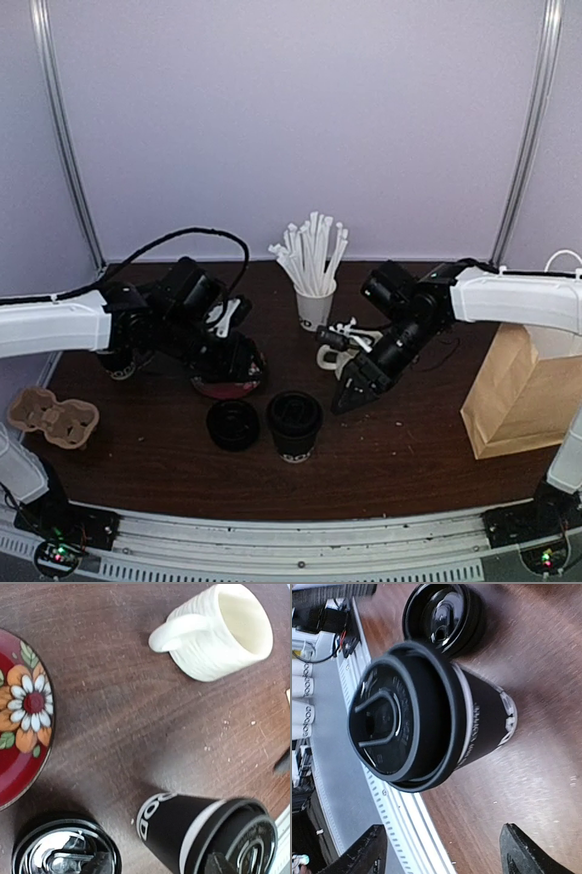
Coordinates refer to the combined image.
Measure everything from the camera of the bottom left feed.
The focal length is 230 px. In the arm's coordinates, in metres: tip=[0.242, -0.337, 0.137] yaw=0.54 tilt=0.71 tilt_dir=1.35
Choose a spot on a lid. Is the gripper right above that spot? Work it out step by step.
Lid: at (65, 865)
Going straight down, the gripper lands at: (88, 808)
Offset right in the picture ≈ -0.030 m
Offset up in the picture ≈ -0.042 m
Picture right, in the arm's axes = (cos(yaw), sin(yaw)) = (cos(0.54), sin(0.54)) = (0.858, 0.514)
Picture up, in the arm's axes = (-sin(yaw), cos(yaw)) = (-0.514, 0.858)
Move = offset right × picture right + offset up × picture up = -0.030 × (0.858, 0.514) + (-0.042) × (-0.514, 0.858) = (-0.004, -0.051) m
Target = tip + move = (0.242, -0.337) + (-0.004, -0.051) = (0.238, -0.388) m
Length of the move = √((-0.004)² + (-0.051)²) = 0.051 m
Lined up (within 0.02 m)? 0.051 ≥ 0.02, so no
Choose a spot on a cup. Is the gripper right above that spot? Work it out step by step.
Cup: at (206, 847)
Going straight down, the gripper lands at: (88, 808)
Offset right in the picture ≈ 0.047 m
Offset up in the picture ≈ -0.009 m
Picture right, in the arm's axes = (cos(yaw), sin(yaw)) = (cos(0.54), sin(0.54)) = (0.858, 0.514)
Picture up, in the arm's axes = (-sin(yaw), cos(yaw)) = (-0.514, 0.858)
Move = offset right × picture right + offset up × picture up = 0.047 × (0.858, 0.514) + (-0.009) × (-0.514, 0.858) = (0.045, 0.016) m
Target = tip + move = (0.242, -0.337) + (0.045, 0.016) = (0.287, -0.321) m
Length of the move = √(0.045² + 0.016²) = 0.048 m
Lined up (within 0.02 m)? 0.048 ≥ 0.02, so no
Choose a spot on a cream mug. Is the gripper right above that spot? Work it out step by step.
Cream mug: at (216, 631)
Going straight down, the gripper lands at: (88, 808)
Offset right in the picture ≈ 0.087 m
Offset up in the picture ≈ 0.161 m
Picture right, in the arm's axes = (cos(yaw), sin(yaw)) = (cos(0.54), sin(0.54)) = (0.858, 0.514)
Picture up, in the arm's axes = (-sin(yaw), cos(yaw)) = (-0.514, 0.858)
Move = offset right × picture right + offset up × picture up = 0.087 × (0.858, 0.514) + 0.161 × (-0.514, 0.858) = (-0.008, 0.183) m
Target = tip + move = (0.242, -0.337) + (-0.008, 0.183) = (0.234, -0.154) m
Length of the move = √((-0.008)² + 0.183²) = 0.183 m
Lined up (within 0.02 m)? 0.183 ≥ 0.02, so no
